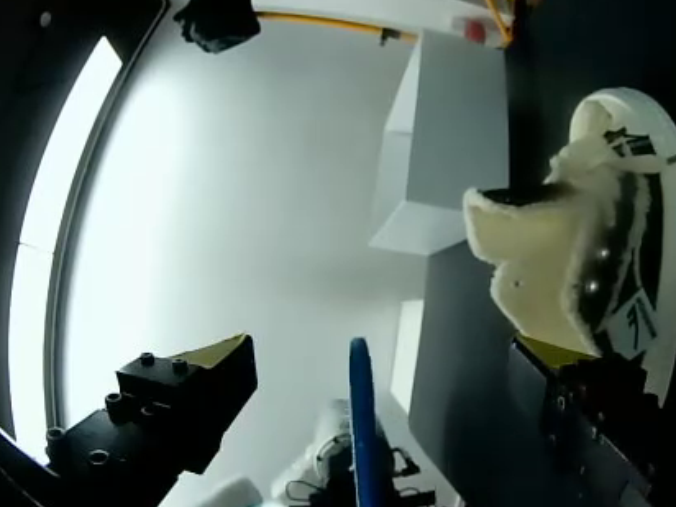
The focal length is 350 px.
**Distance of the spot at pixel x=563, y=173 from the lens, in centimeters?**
About 16.5 centimeters

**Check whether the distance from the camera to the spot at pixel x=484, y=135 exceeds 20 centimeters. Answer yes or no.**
Yes

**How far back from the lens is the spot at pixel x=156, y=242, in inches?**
About 62.8 inches

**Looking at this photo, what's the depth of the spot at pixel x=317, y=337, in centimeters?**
About 156.1 centimeters

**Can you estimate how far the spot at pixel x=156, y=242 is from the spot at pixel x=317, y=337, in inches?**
About 36.7 inches

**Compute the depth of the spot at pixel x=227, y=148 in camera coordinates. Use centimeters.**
About 166.2 centimeters

